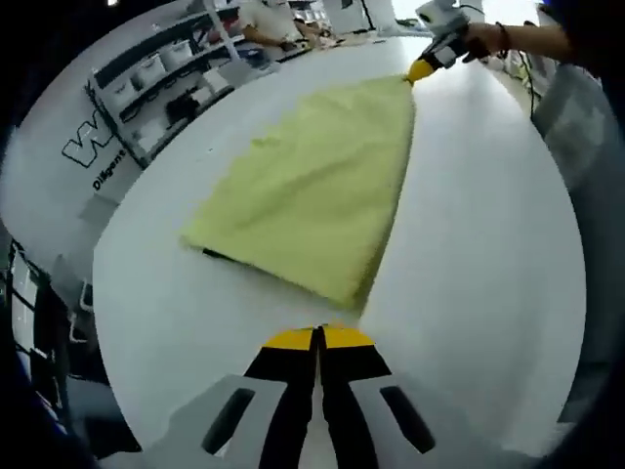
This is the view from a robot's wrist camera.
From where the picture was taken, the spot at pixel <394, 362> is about 9.9 centimeters away.
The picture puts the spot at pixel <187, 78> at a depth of 170.2 centimeters.
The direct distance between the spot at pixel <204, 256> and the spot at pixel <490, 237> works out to 26.3 centimeters.
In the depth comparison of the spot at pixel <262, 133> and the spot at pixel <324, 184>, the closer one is the spot at pixel <324, 184>.
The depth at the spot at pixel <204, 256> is 19.5 centimeters.
